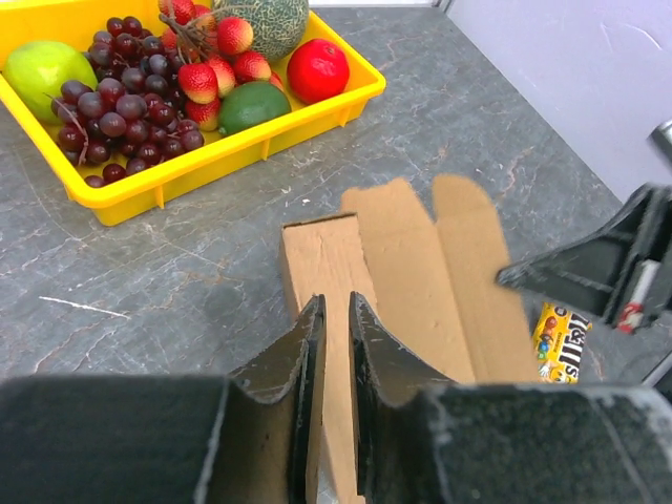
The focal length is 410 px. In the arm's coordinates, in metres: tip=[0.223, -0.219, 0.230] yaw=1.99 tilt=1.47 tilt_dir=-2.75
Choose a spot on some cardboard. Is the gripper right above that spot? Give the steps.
Cardboard: at (425, 272)
Going straight down, the gripper lands at: (258, 429)
Offset right in the image ~ 0.107 m
Offset up in the image ~ 0.102 m
Image right, in the arm's axes = (cos(yaw), sin(yaw)) = (cos(1.99), sin(1.99)) = (-0.407, 0.913)
Image up, in the arm's axes = (-sin(yaw), cos(yaw)) = (-0.913, -0.407)
Move = offset right * image right + offset up * image up = 0.107 * (-0.407, 0.913) + 0.102 * (-0.913, -0.407) = (-0.137, 0.056) m
Goal = tip + move = (0.223, -0.219) + (-0.137, 0.056) = (0.086, -0.163) m
Length of the move = sqrt((-0.137)**2 + 0.056**2) = 0.148 m
Lined up (within 0.02 m)? 0.148 >= 0.02, so no
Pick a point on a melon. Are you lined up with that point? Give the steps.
Melon: at (278, 21)
Going straight down, the gripper lands at: (258, 429)
Offset right in the image ~ -0.036 m (measured in the arm's xy plane; from this camera angle, the point appears right of the landing spot)
Offset up in the image ~ 0.415 m
Image right, in the arm's axes = (cos(yaw), sin(yaw)) = (cos(1.99), sin(1.99)) = (-0.407, 0.913)
Image up, in the arm's axes = (-sin(yaw), cos(yaw)) = (-0.913, -0.407)
Move = offset right * image right + offset up * image up = -0.036 * (-0.407, 0.913) + 0.415 * (-0.913, -0.407) = (-0.364, -0.202) m
Goal = tip + move = (0.223, -0.219) + (-0.364, -0.202) = (-0.141, -0.421) m
Length of the move = sqrt((-0.364)**2 + (-0.202)**2) = 0.416 m
Lined up (within 0.02 m)? 0.416 >= 0.02, so no
